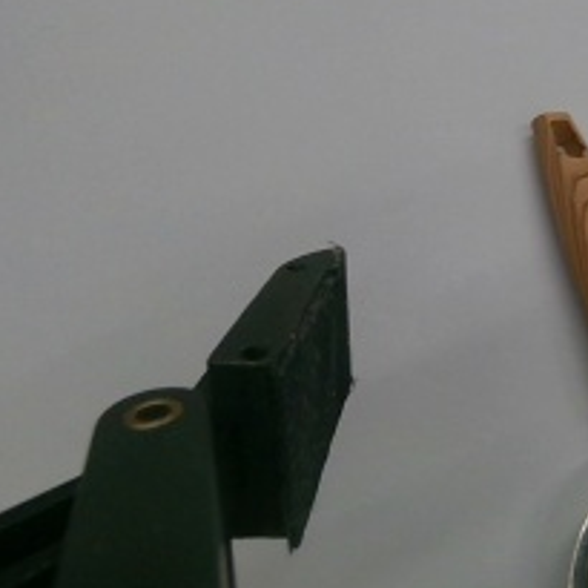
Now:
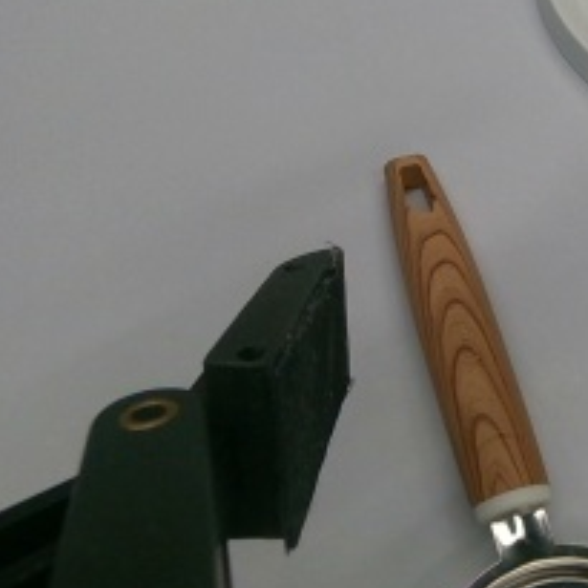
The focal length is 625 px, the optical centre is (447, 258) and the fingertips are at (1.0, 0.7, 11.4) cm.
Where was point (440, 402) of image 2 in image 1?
out of view
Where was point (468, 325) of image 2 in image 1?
out of view
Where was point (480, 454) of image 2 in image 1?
out of view
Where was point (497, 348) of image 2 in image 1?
out of view
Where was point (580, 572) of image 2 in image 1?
out of view
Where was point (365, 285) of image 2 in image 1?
[507, 226]
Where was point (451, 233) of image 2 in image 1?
out of view
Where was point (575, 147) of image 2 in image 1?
out of view
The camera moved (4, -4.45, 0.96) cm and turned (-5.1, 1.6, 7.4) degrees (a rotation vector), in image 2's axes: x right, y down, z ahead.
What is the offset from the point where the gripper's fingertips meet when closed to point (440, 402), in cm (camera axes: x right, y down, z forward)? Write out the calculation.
In image 1: out of view, so can't triangulate
Depth ~ 17.6 cm
Right of the camera = (x - centre x) * depth / focal length = (440 - 447) * 17.6 / 625 = -0.2 cm
Down from the camera = (y - centre y) * depth / focal length = (402 - 258) * 17.6 / 625 = 4.1 cm
Offset = (right, down, depth) - fingertips = (-0.2, 4.1, 17.6) - (1.0, 0.7, 11.4) = (-1.2, 3.4, 6.2) cm
Would closing now pinch that exact spot? no
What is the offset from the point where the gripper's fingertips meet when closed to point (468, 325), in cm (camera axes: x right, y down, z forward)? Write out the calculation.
In image 1: out of view, so can't triangulate
Depth ~ 18.0 cm
Right of the camera = (x - centre x) * depth / focal length = (468 - 447) * 18.0 / 625 = 0.6 cm
Down from the camera = (y - centre y) * depth / focal length = (325 - 258) * 18.0 / 625 = 1.9 cm
Offset = (right, down, depth) - fingertips = (0.6, 1.9, 18.0) - (1.0, 0.7, 11.4) = (-0.4, 1.2, 6.6) cm
Would closing now pinch that exact spot? no
